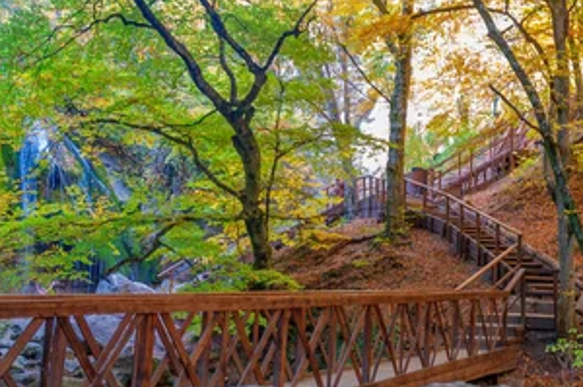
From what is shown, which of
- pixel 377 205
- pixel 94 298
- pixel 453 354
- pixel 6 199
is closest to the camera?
pixel 94 298

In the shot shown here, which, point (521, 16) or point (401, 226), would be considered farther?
point (401, 226)

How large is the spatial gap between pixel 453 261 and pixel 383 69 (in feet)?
16.4

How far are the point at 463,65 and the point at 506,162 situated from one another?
373 inches

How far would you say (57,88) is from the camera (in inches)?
368

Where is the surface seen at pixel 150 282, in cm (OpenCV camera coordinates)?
(-383, 249, 1954)

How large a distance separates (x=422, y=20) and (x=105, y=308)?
932 cm

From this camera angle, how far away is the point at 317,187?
11.7 m

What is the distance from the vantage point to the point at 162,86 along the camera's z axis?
998 cm

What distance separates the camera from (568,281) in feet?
28.6

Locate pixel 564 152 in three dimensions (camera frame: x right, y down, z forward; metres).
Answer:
(3.93, -0.58, 8.98)

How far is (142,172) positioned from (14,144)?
927 centimetres

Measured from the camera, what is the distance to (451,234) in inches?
602

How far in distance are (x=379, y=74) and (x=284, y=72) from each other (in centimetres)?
363

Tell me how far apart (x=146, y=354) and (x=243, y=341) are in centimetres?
103

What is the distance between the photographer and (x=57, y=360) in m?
4.39

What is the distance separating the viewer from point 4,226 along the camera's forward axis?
28.5ft

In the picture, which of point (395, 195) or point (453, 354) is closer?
point (453, 354)

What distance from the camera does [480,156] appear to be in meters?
24.2

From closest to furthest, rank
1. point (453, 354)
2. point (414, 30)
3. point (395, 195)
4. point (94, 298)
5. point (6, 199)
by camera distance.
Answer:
1. point (94, 298)
2. point (453, 354)
3. point (6, 199)
4. point (414, 30)
5. point (395, 195)

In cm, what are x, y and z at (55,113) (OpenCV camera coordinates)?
(-348, -122, 1066)

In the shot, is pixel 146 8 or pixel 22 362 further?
pixel 22 362

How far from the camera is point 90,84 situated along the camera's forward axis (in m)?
9.25
